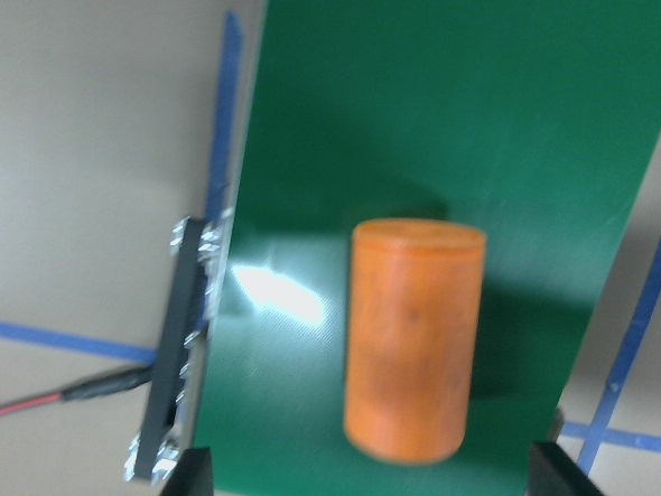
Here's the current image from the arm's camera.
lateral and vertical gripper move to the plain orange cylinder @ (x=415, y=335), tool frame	right by 1.8 cm, up by 3.2 cm
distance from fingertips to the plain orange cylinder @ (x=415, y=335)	4.5 cm
